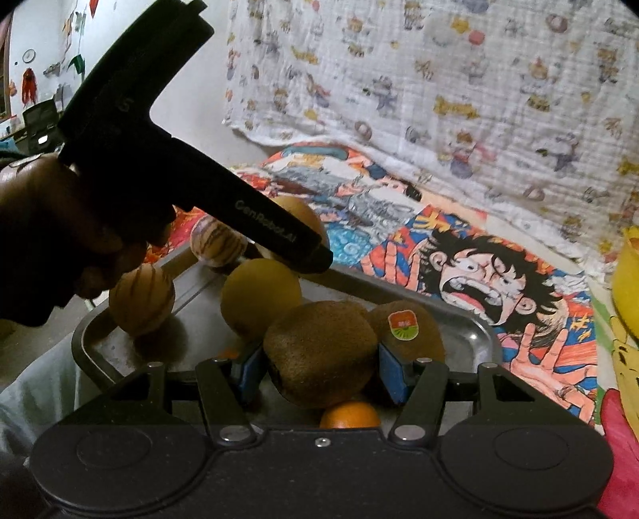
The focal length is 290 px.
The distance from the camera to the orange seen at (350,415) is 13.3 centimeters.
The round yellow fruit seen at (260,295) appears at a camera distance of 18.9 centimeters.
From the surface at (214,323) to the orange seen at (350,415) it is 13.5 centimeters.
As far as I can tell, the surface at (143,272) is 18.6 centimeters from the camera.
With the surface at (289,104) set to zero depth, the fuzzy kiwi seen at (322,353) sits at -43.1 centimeters.
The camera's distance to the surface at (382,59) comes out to 40.4 centimeters.
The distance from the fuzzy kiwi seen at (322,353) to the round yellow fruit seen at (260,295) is 7.6 centimeters.
